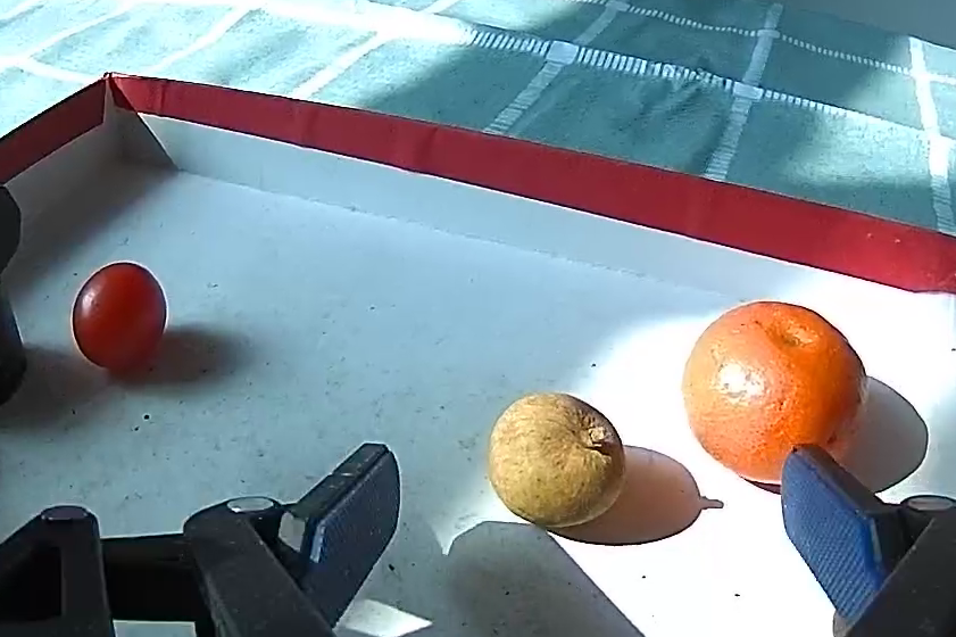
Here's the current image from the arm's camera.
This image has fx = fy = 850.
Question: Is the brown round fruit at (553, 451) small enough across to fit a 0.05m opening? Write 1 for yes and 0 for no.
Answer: 1

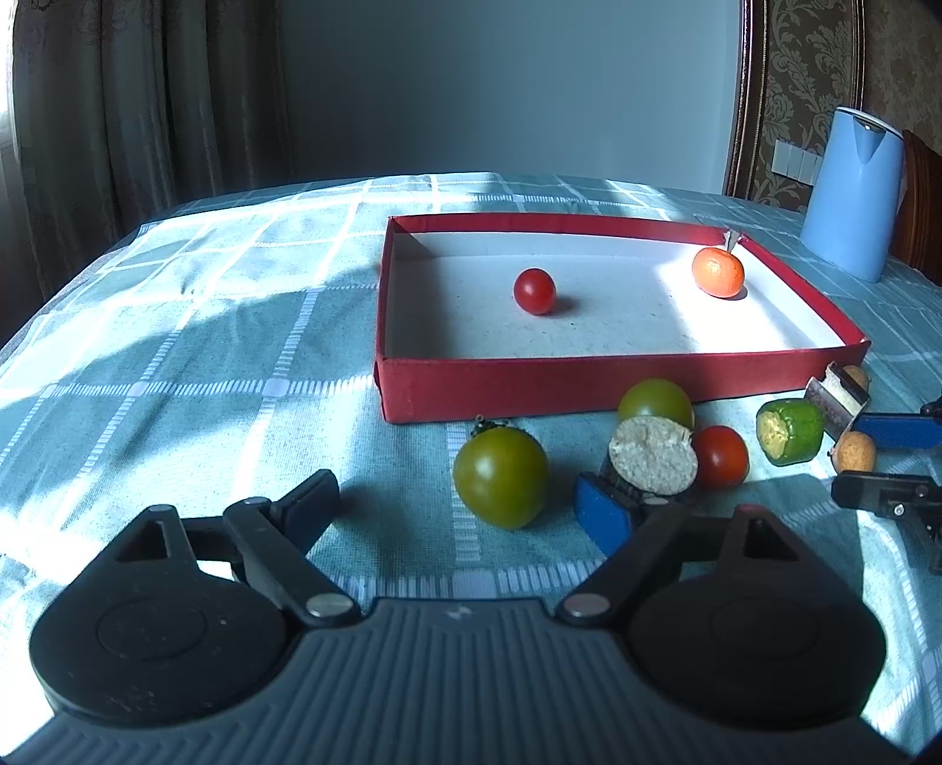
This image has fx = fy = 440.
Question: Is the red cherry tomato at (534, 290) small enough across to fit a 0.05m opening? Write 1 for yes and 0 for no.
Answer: 1

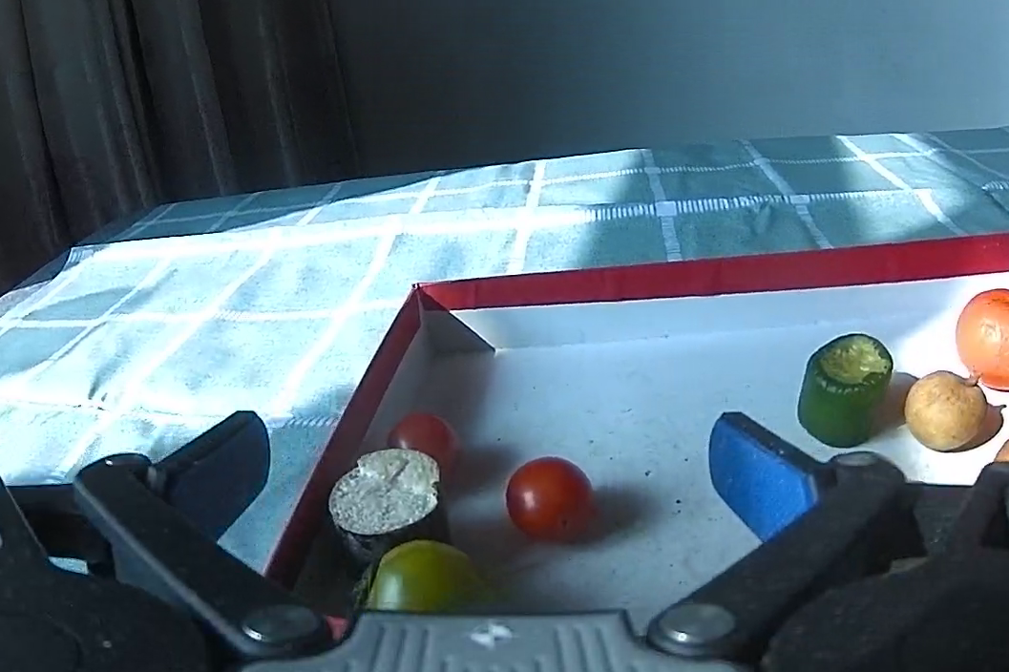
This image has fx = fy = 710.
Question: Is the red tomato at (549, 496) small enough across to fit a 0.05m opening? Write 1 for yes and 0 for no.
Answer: 1

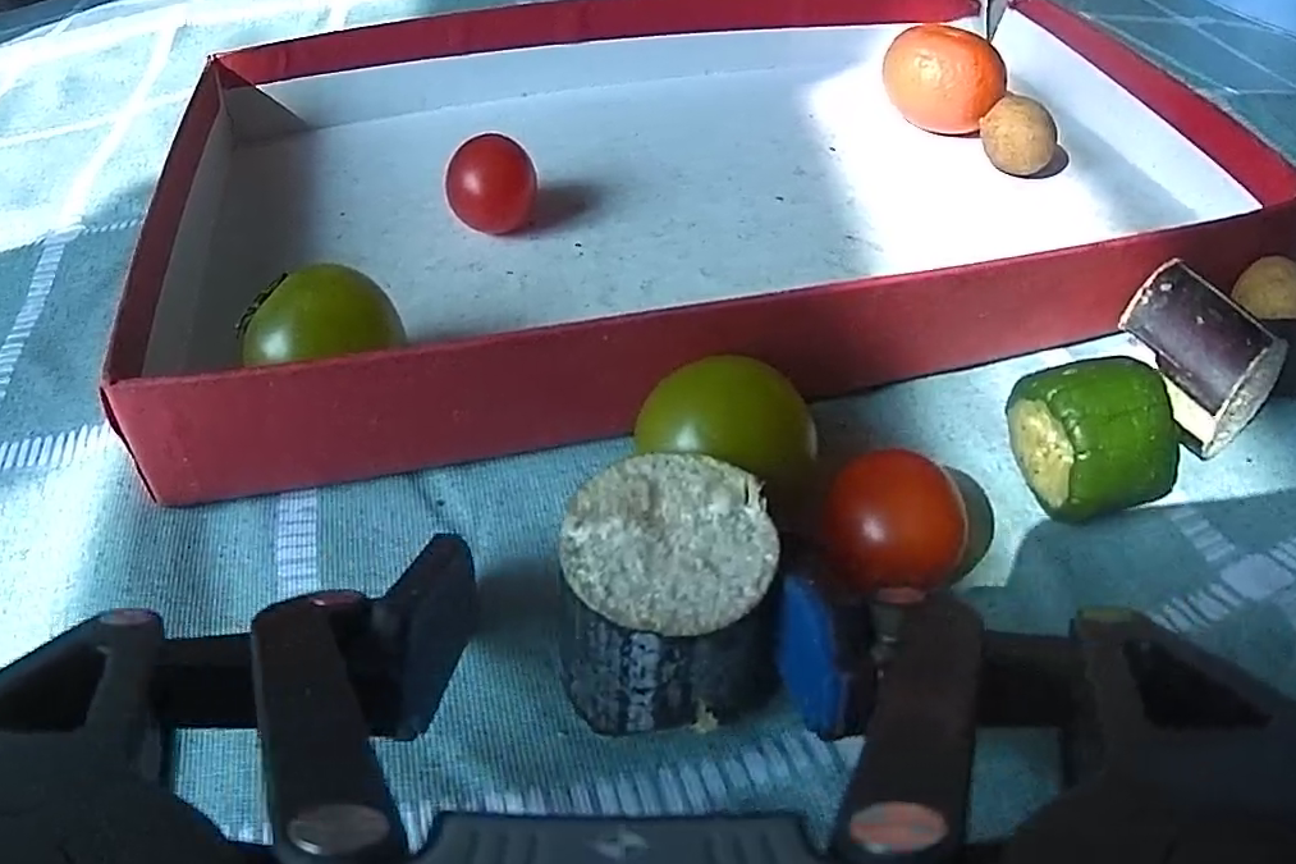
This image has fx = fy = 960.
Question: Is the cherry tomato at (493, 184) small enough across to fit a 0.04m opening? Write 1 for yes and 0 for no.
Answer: 1

